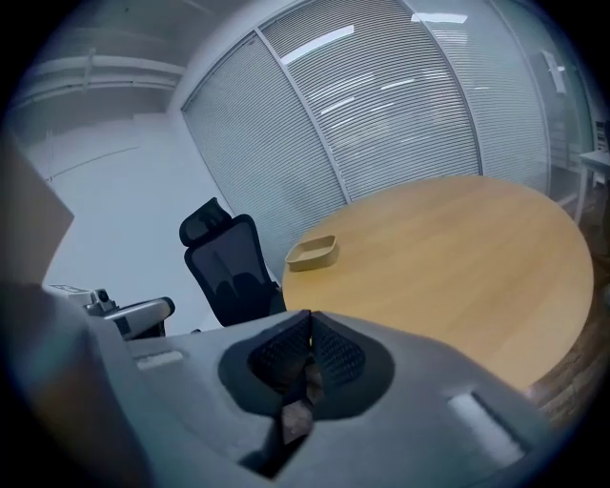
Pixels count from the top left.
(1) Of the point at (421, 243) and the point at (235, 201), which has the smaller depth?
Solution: The point at (421, 243) is nearer the lens.
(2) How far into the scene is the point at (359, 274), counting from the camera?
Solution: The point at (359, 274) sits about 36.2cm away.
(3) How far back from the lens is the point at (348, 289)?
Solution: It's roughly 33.5cm from the lens.
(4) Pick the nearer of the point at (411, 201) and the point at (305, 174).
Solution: The point at (411, 201), I think.
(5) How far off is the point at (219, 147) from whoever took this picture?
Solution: Around 119.2cm.
